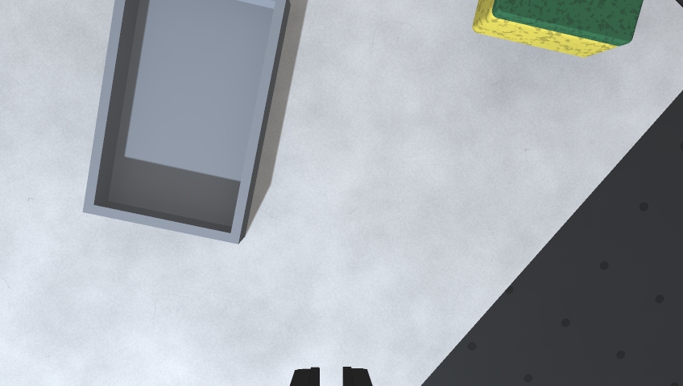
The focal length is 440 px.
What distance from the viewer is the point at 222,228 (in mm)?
198

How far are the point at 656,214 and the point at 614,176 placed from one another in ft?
0.094

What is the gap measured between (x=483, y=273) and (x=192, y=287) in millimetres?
141

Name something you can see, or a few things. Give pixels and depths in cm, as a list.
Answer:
- tray (185, 113): 19.8 cm

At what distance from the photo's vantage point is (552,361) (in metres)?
0.221

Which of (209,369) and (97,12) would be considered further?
(209,369)

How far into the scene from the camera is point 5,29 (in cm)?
19.5

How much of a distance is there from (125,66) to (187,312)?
0.117 metres

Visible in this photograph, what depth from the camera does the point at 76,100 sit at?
0.199 m

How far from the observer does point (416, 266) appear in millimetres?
212

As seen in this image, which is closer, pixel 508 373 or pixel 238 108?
pixel 238 108

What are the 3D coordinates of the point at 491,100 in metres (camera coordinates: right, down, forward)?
(0.070, -0.043, 0.203)

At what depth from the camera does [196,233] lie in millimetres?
193

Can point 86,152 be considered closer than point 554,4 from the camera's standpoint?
No

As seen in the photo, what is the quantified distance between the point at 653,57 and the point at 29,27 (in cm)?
28.4

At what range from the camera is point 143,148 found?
0.200 meters

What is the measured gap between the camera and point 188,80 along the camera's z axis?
0.644 ft

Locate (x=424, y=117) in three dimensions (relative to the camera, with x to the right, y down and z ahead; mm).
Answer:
(39, -35, 204)
